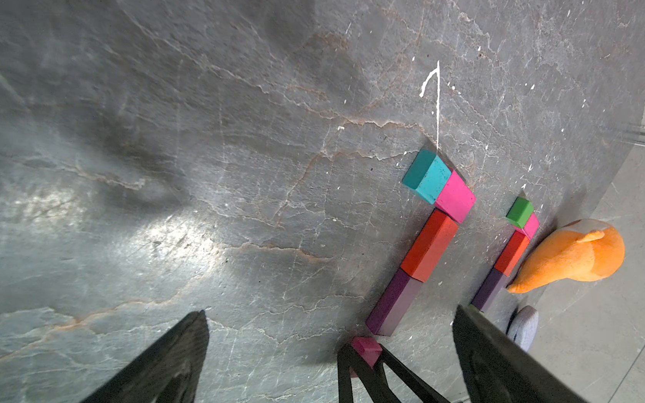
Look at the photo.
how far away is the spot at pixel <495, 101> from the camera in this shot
9 in

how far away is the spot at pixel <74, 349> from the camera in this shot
5 in

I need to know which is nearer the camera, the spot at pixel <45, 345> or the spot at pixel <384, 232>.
The spot at pixel <45, 345>

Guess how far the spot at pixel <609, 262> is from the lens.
16 in

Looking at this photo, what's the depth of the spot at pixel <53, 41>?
3 in

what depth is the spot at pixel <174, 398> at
3 in

